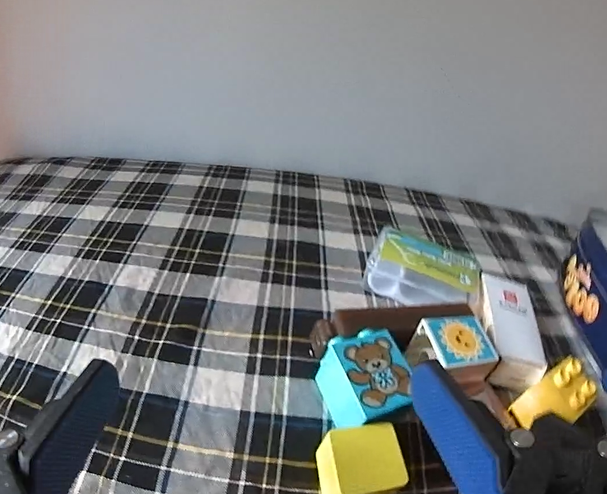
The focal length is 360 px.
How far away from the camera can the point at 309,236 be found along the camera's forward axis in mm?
274

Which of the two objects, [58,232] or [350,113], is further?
[350,113]

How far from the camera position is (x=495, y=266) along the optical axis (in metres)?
0.28

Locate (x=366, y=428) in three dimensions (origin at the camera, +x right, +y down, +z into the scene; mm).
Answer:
(27, 72, 127)

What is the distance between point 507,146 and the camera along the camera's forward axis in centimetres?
35.1

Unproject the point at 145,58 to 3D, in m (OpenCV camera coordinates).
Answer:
(-0.152, -0.193, 0.294)

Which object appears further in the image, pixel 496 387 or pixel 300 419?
pixel 496 387

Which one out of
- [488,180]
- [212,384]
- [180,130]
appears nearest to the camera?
[212,384]

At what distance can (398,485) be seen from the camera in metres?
0.11

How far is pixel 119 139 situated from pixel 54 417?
35.2cm

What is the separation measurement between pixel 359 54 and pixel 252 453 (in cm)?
33.1

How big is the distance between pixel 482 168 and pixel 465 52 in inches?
5.28

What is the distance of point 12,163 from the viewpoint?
1.030 feet

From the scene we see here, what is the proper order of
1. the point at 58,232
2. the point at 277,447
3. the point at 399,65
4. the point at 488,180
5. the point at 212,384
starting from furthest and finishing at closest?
the point at 488,180
the point at 399,65
the point at 58,232
the point at 212,384
the point at 277,447

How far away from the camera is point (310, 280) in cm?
23.4

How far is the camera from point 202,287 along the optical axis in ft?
0.70

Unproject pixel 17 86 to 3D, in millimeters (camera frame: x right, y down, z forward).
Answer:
(-333, -201, 287)

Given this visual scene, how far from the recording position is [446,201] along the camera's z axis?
1.216ft

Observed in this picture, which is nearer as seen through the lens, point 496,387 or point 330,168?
point 496,387

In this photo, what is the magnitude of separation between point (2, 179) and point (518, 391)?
1.673ft

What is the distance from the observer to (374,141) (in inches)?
13.90

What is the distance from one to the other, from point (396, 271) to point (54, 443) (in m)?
0.20

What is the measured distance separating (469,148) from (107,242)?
0.37 metres
